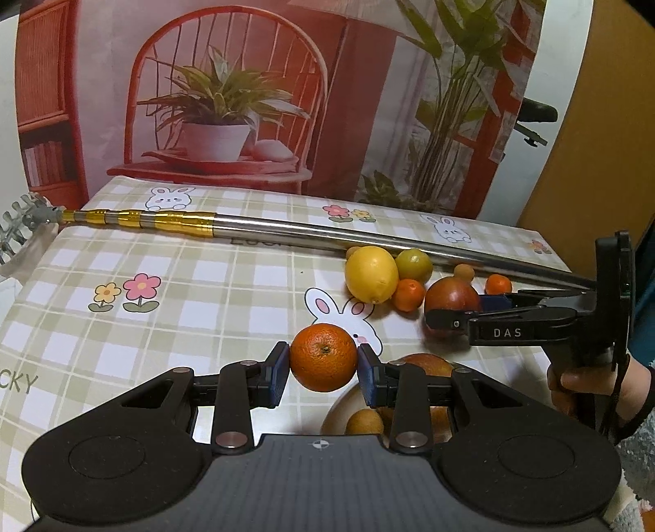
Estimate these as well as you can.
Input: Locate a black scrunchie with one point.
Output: Can't see any black scrunchie.
Input: In the actual world, point (350, 188) is how far from the plate at (334, 418) (centimeters)? Number only.
Output: 60.7
Input: Give the pixel coordinates of an orange.
Output: (324, 357)
